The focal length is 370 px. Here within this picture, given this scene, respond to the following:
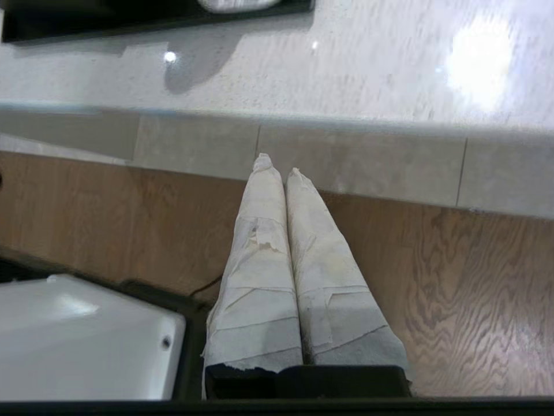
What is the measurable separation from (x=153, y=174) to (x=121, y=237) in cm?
29.8

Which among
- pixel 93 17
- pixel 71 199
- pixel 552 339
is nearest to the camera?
pixel 93 17

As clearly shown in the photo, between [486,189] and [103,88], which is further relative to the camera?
[486,189]

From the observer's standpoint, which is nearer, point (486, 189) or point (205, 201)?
point (486, 189)

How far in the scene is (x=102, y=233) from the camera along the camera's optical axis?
4.812 ft

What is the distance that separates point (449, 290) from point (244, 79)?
0.971m

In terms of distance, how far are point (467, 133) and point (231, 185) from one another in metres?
1.060

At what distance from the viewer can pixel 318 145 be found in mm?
1100

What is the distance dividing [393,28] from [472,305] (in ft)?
3.223

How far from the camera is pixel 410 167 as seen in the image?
1.093m

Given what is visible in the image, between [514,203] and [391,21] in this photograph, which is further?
[514,203]

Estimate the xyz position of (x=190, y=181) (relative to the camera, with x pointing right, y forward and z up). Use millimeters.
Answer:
(-310, 1310, 96)

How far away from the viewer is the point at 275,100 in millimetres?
304

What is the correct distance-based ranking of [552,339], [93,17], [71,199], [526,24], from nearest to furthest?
[526,24] < [93,17] < [552,339] < [71,199]

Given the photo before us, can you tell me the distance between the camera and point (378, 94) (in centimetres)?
27.5

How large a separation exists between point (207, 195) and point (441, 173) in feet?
2.445

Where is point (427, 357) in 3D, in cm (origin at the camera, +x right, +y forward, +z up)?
(43.3, 109.5, -43.3)

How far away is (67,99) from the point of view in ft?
1.264

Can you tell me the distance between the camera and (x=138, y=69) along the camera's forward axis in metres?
0.355

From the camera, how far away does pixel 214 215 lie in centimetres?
129.2

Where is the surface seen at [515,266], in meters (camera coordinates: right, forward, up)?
(0.623, 1.008, -0.154)

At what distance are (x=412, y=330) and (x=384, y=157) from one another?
51.1 cm

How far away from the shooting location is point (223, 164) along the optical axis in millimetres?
1253
